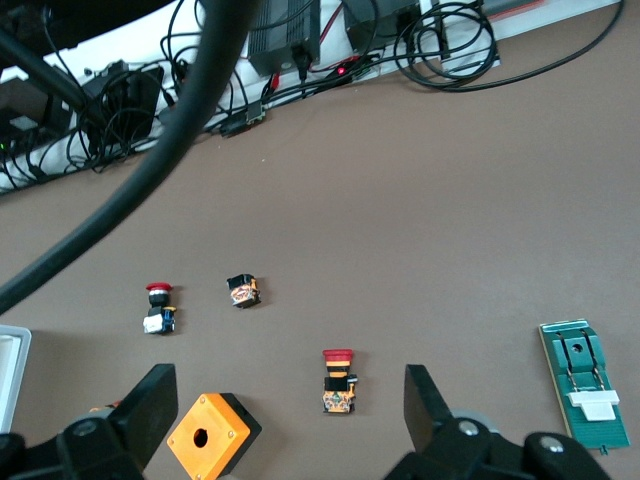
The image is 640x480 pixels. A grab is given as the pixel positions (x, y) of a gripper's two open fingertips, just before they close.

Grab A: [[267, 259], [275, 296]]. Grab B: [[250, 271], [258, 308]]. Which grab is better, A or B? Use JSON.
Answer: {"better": "B", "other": "misses"}

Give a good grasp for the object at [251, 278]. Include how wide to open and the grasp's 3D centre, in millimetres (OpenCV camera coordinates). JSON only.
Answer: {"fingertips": [[245, 269], [251, 316]], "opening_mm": 74, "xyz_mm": [-110, 71, 575]}

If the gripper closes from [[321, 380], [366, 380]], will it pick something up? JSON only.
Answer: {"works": true}

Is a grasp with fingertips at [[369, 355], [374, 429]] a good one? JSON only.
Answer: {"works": false, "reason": "misses"}

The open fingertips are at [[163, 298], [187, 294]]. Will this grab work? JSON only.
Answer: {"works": false, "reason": "finger_hits_object"}

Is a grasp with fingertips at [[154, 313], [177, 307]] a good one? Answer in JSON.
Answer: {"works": true}

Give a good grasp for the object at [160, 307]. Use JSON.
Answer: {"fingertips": [[155, 338], [176, 291]]}

